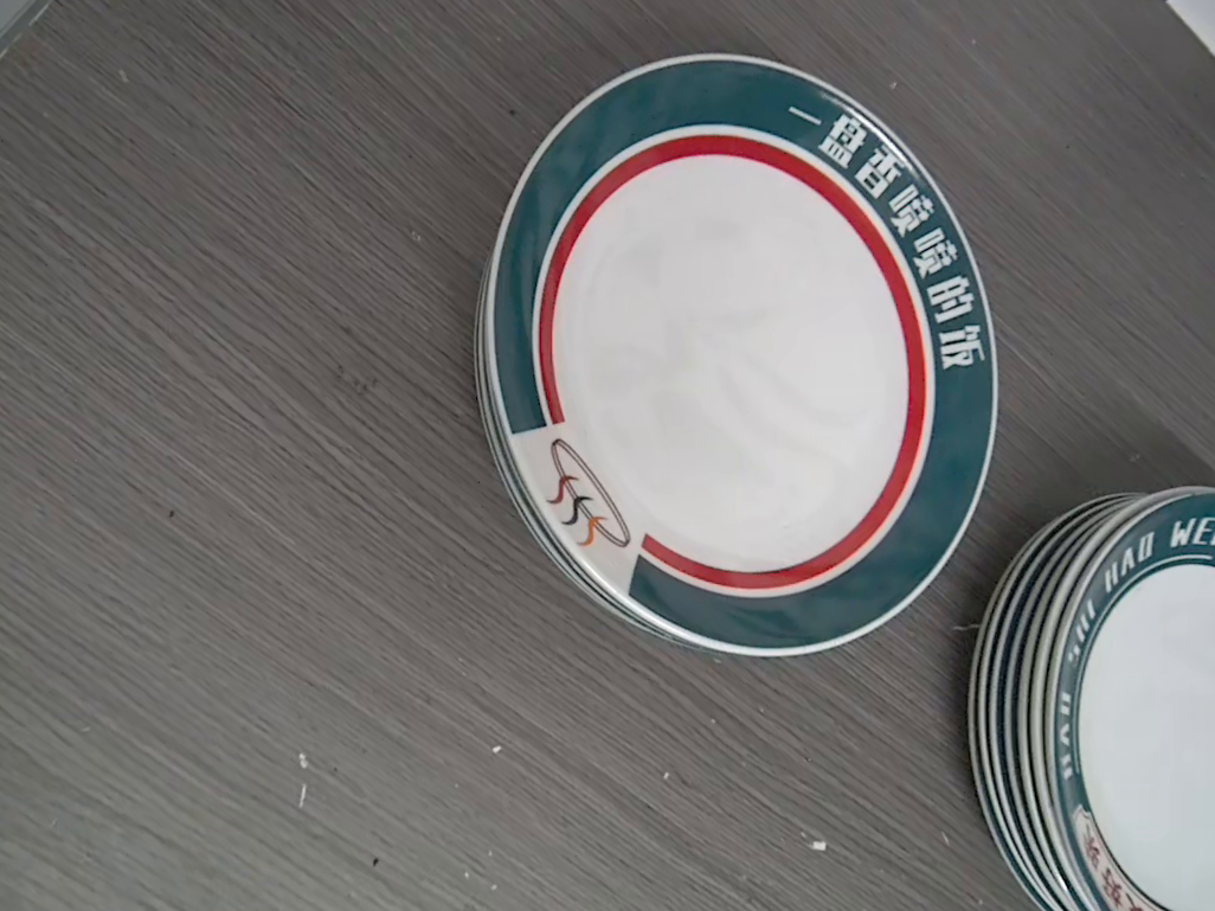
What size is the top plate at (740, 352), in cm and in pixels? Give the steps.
Real size ≈ 19.9 cm
Opposite edges: (737, 57), (737, 652)
Size in pixels = 652 - 57 = 595 px
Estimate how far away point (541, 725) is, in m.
0.30
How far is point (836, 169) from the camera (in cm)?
30.5
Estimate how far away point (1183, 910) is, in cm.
31.5
